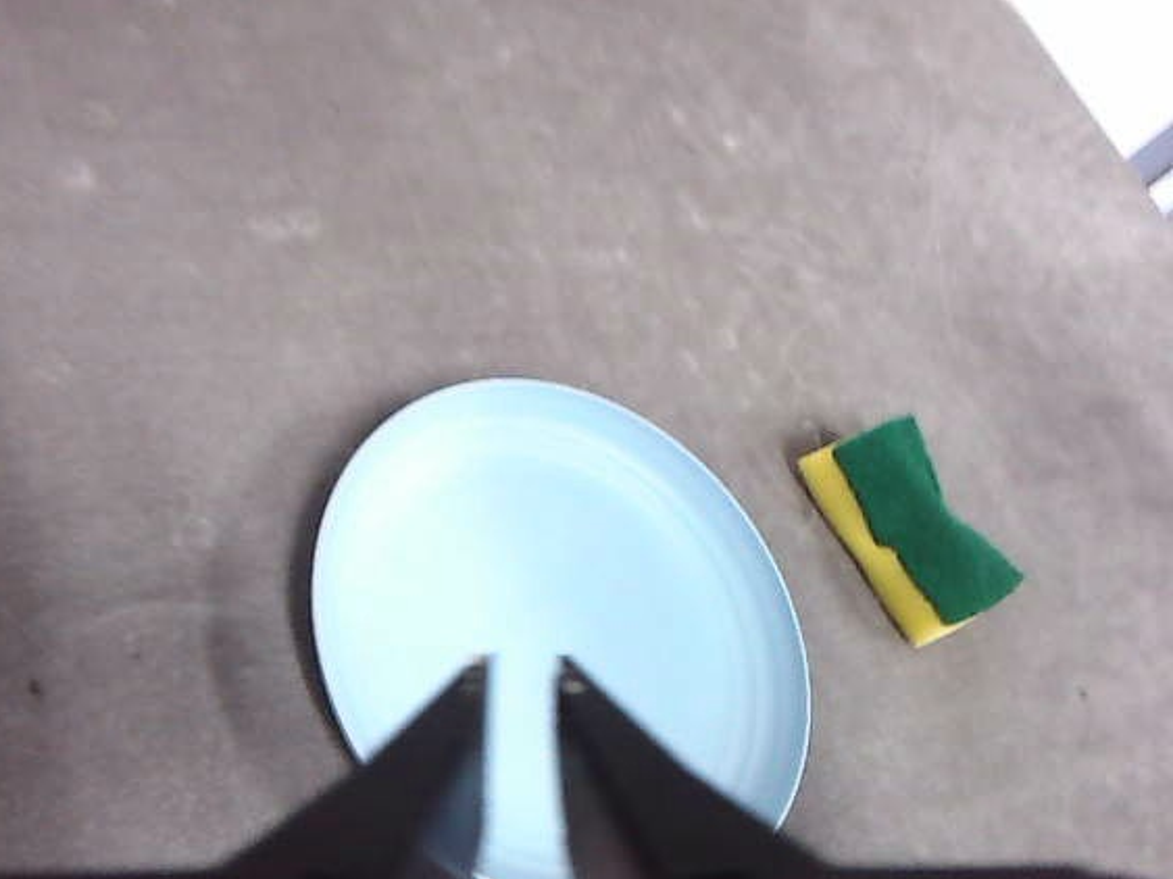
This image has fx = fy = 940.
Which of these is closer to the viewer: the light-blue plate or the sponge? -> the light-blue plate
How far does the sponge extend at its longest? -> 0.098m
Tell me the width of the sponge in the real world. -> 0.046m
